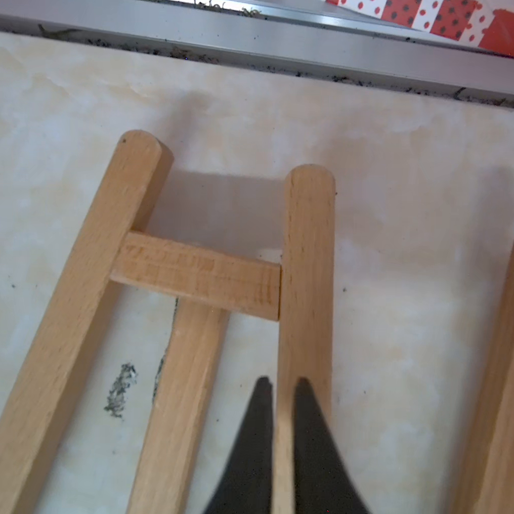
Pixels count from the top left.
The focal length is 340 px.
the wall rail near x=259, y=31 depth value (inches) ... 7.6
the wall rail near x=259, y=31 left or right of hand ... left
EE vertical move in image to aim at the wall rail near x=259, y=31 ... up
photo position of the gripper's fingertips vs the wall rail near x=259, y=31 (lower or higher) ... lower
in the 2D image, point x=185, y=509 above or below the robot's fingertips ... below
